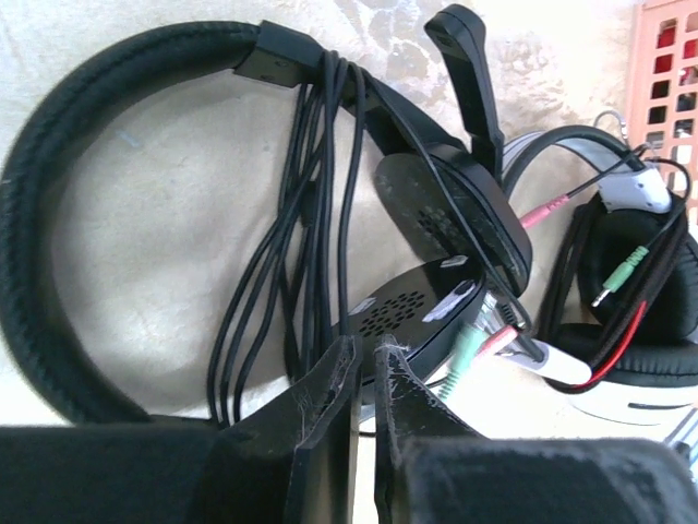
**Give me the depth of the spot at (209,145).
(1) 2.0 inches
(2) 3.9 inches
(3) 14.9 inches
(4) 7.6 inches**
4

**I'd like to know which is nearer the camera: the spot at (176,414) or the spot at (569,261).
(1) the spot at (176,414)
(2) the spot at (569,261)**
1

**Is the spot at (119,96) less than 2 inches out from the lens?
(1) No
(2) Yes**
1

**In this picture, how far from the camera is the spot at (170,474)?
(1) 1.4 inches
(2) 0.7 inches**
1

**Tell me whether the spot at (426,73) is closer to the camera than the spot at (381,137).
(1) Yes
(2) No**
2

